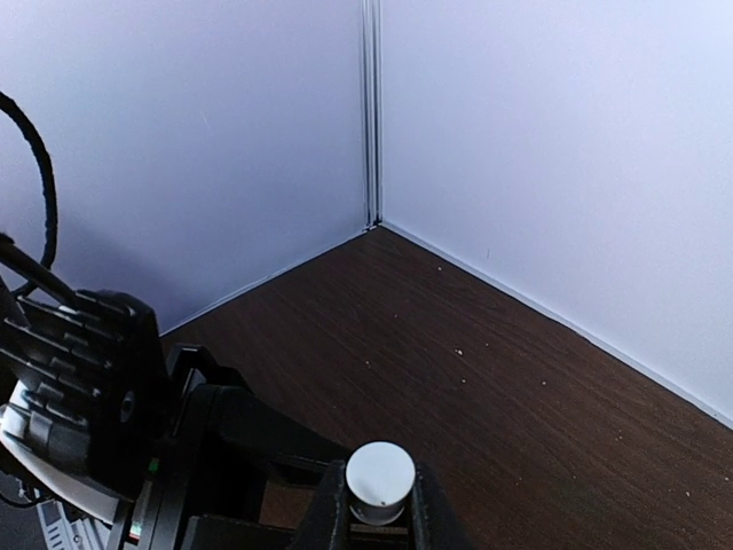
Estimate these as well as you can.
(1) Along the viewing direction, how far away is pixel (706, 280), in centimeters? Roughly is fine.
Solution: about 42 centimetres
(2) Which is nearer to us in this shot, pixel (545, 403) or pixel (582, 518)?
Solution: pixel (582, 518)
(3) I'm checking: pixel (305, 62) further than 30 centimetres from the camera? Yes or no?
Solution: yes
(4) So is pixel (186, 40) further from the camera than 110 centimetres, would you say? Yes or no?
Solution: no
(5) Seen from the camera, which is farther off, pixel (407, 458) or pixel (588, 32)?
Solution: pixel (588, 32)
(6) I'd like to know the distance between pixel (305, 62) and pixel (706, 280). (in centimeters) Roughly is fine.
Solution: about 75 centimetres
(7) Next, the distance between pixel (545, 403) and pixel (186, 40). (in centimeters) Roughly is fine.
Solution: about 75 centimetres
